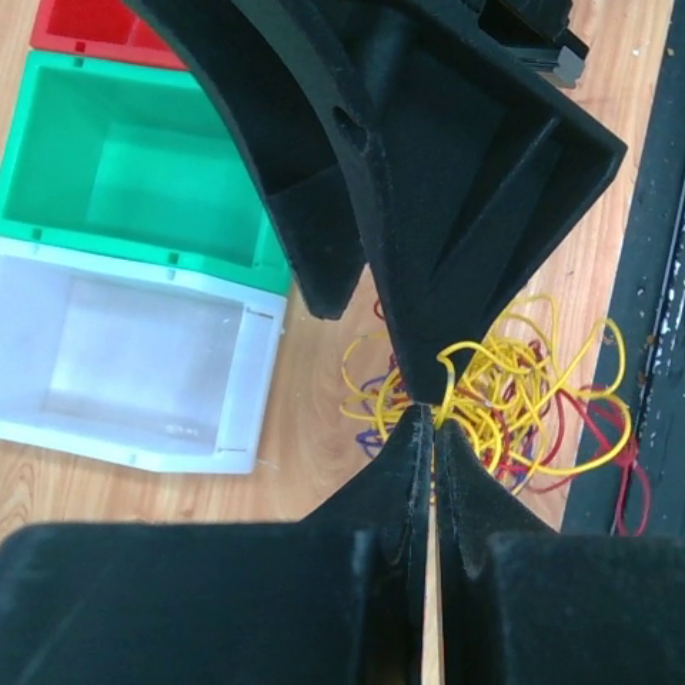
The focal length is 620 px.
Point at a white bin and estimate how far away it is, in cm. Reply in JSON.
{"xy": [116, 353], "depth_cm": 44.6}
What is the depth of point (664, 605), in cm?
3.2
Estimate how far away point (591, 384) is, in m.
0.427
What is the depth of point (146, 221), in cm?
45.1
